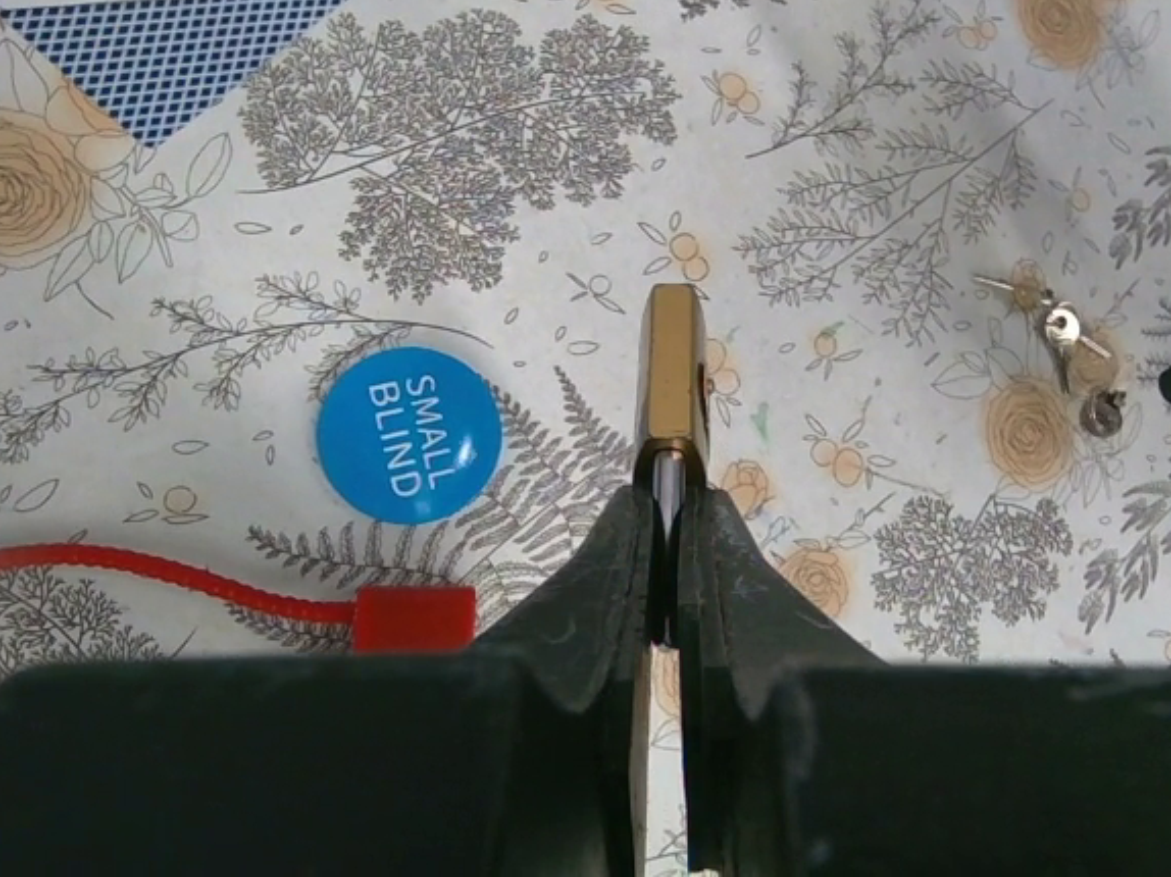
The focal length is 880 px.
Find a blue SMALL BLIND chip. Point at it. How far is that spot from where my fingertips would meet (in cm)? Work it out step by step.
Where the fingertips would meet: at (678, 507), depth ≈ 14.9 cm
Blue SMALL BLIND chip: at (409, 429), depth ≈ 24.6 cm
Forward = object depth - fingertip depth = 24.6 - 14.9 = 9.7 cm
Right of the fingertips ≈ -7.7 cm
Down from the fingertips ≈ -1.0 cm
Distance = √(forward² + right² + down²) = √(9.7² + (-7.7)² + (-1.0)²) = 12.4 cm
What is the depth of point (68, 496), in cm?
22.2
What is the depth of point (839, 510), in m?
0.294
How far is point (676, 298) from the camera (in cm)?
15.1
